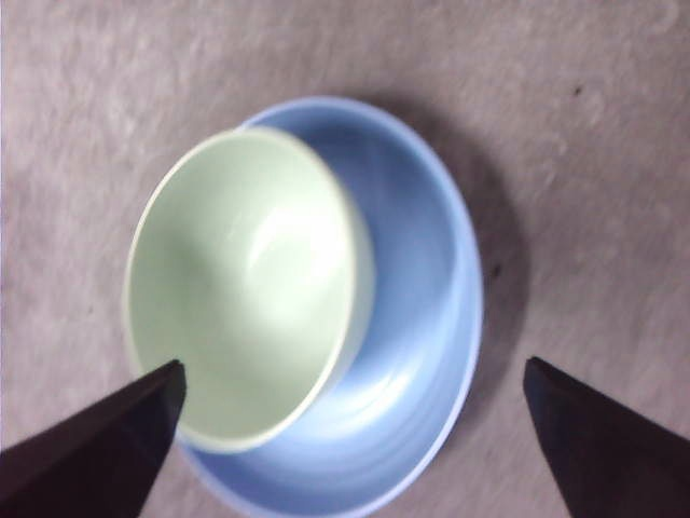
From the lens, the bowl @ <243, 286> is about 282 mm away.
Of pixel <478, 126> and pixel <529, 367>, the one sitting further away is pixel <478, 126>.
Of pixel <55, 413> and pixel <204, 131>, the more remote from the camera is pixel <55, 413>.
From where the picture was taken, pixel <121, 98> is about 369 mm away.
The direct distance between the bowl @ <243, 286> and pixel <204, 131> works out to 112 mm.
